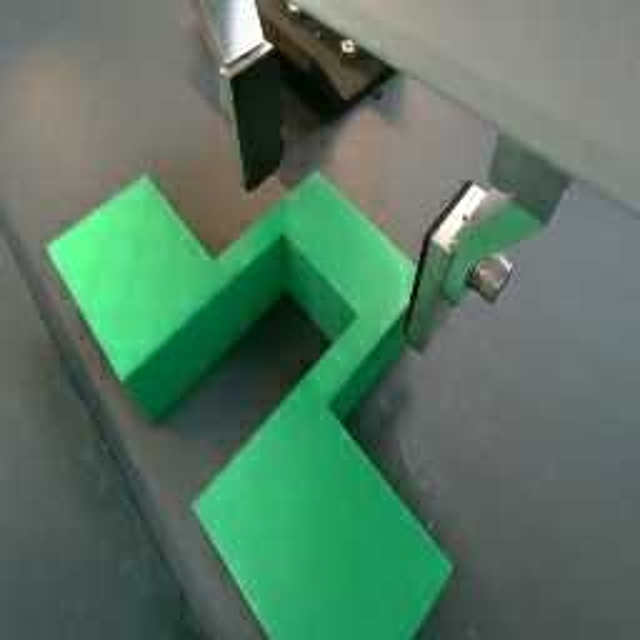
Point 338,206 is 3.0 centimeters above the table.
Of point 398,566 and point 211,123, point 398,566 is higher.
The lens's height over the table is 14.7 centimeters.
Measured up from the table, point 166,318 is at 3.1 centimeters.
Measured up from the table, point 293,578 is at 3.1 centimeters.
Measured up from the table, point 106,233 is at 3.0 centimeters.
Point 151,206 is 3.0 centimeters above the table.
